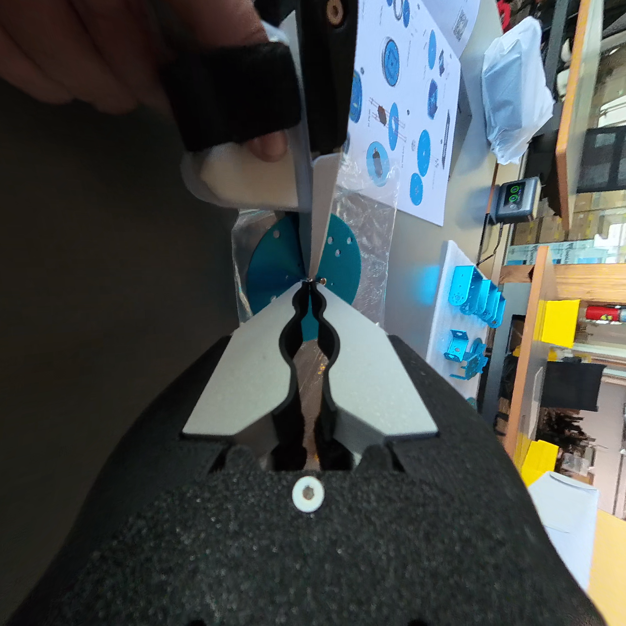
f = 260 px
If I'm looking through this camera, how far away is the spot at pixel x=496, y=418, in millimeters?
I'd estimate 1121 mm.

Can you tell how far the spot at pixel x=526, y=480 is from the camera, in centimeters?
117.1 cm, roughly.

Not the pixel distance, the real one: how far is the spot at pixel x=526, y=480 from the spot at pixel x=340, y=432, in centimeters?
Just about 161.4 cm.

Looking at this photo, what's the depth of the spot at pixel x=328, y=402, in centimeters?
It's about 7.1 cm away.

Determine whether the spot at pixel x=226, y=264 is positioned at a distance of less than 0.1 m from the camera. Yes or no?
no

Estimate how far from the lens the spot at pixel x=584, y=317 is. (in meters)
That's 2.082 m.

